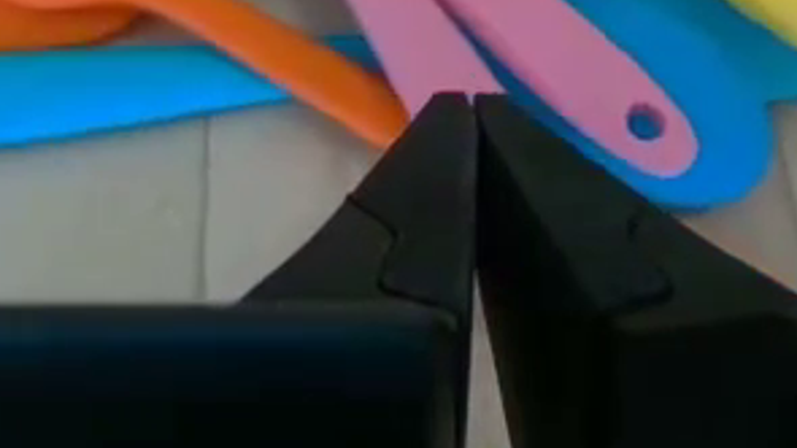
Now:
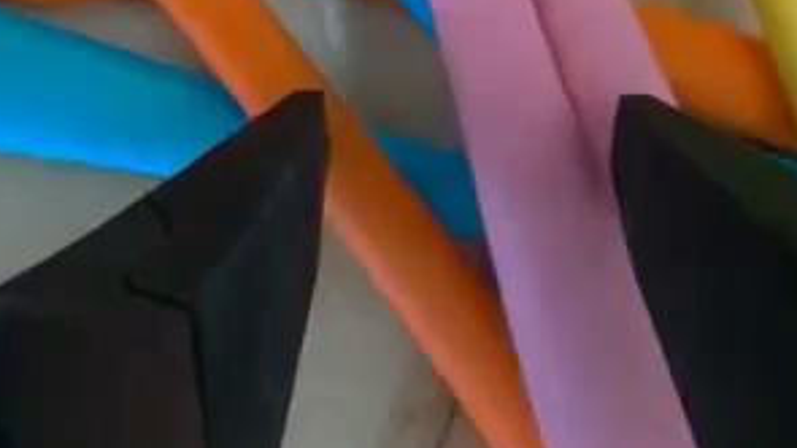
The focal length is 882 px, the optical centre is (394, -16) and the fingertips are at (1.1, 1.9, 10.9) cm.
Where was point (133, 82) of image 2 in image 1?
[167, 62]
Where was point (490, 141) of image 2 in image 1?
[380, 22]
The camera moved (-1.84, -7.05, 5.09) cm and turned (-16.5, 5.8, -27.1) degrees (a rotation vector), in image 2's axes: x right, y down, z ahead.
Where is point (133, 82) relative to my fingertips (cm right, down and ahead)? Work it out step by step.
Match in image 1: (167, 62)
Lens distortion: small
Without the rotation = (167, 62) rotated by (16.5, -5.8, 27.1) degrees = (112, -330)
Disparity in y = -330 − 82 = -412 px
Pixels from centre = -330 − (-16) = -314 px
Depth = (focal length × move down − pixels from centre × move ahead) ÷ disparity = (882 × (-7.05) − (-314) × 5.09) ÷ (-412) = (-6218.1 − (-1598.26)) ÷ (-412) = -4619.84 ÷ (-412) = 11.2 cm
Right of the camera = (x − centre x) × depth ÷ focal length = (133 − 394) × 11.2 ÷ 882 = -3.3 cm
Down from the camera = (y − centre y) × depth ÷ focal length = (82 − (-16)) × 11.2 ÷ 882 = 1.2 cm
From the fingertips = (right, down, depth) − fingertips = (-3.3, 1.2, 11.2) − (1.1, 1.9, 10.9) = (-4.4, -0.7, 0.3) cm
Would closing now pinch that exact spot? maybe
